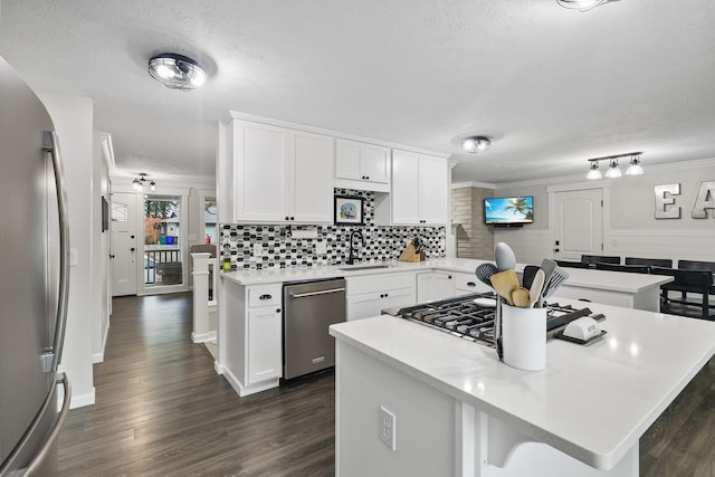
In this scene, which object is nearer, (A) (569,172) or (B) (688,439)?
(B) (688,439)

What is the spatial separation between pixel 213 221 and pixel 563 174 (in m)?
6.88

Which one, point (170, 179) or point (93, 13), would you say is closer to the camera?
point (93, 13)

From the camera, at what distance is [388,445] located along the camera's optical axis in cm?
105

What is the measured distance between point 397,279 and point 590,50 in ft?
7.32

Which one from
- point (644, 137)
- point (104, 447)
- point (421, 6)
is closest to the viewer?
point (421, 6)

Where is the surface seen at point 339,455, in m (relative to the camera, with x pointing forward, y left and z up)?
(1.29, 0.07, -0.83)

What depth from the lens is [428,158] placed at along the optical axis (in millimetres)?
4090

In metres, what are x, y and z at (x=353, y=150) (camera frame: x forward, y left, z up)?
(3.42, 0.04, 0.90)

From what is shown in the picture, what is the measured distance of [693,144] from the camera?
12.4 ft

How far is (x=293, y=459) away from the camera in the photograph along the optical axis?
5.86 feet

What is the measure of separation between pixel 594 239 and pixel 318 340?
5.36 metres

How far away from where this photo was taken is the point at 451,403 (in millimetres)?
845

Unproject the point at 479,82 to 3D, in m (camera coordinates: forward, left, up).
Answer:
(2.19, -0.80, 1.02)

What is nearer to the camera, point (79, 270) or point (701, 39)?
point (701, 39)

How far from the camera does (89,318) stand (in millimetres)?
2432

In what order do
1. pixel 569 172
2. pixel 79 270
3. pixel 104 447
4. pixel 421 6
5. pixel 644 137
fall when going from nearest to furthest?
1. pixel 421 6
2. pixel 104 447
3. pixel 79 270
4. pixel 644 137
5. pixel 569 172

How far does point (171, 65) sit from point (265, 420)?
7.17 feet

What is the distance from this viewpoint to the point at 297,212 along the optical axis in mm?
3078

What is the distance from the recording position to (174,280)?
6879 mm

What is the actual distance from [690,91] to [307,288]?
3.10m

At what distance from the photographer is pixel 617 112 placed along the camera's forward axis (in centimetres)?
274

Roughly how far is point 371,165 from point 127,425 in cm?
292
